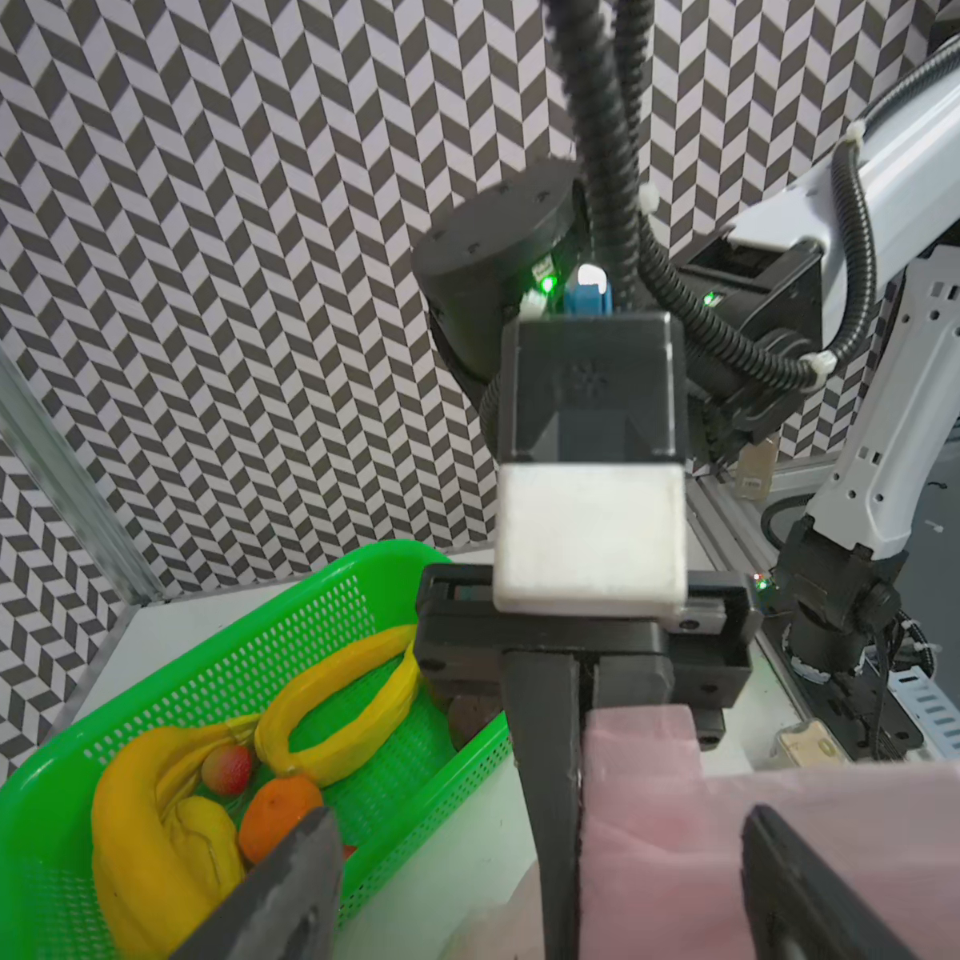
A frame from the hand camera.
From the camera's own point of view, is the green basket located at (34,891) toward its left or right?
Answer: Left.
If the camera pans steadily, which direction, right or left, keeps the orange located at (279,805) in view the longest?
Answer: Left.
